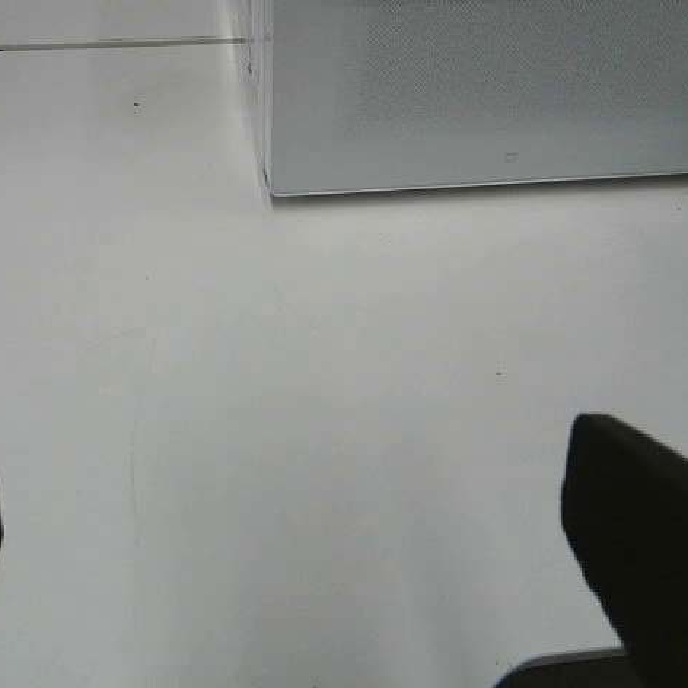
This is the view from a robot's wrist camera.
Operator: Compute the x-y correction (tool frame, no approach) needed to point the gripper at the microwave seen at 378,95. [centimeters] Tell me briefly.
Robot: About 7.1 centimeters to the right and 4.0 centimeters up.
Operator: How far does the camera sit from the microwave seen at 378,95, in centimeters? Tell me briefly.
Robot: The depth is 49.4 centimeters.
